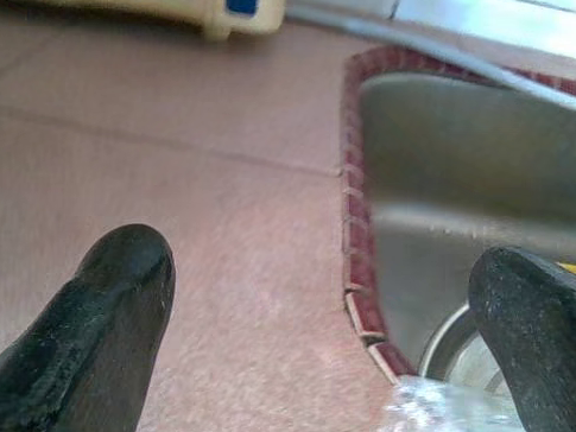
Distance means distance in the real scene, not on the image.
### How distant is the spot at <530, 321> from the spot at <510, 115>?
Roughly 355 mm

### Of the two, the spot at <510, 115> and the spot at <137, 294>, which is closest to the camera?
The spot at <137, 294>

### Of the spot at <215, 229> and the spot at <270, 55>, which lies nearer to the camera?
The spot at <215, 229>

